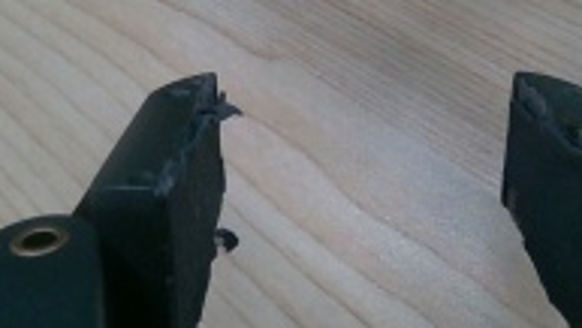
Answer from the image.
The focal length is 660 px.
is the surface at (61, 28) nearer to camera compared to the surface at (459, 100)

No

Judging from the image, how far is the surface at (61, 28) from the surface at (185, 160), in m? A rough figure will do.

~0.13 metres

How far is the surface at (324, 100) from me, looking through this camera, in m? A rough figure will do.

~0.16 metres

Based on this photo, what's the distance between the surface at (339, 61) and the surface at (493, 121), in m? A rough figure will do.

~0.04 metres

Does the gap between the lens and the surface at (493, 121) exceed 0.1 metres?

Yes

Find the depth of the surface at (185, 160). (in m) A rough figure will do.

~0.08 metres

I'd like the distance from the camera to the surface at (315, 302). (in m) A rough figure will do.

~0.14 metres

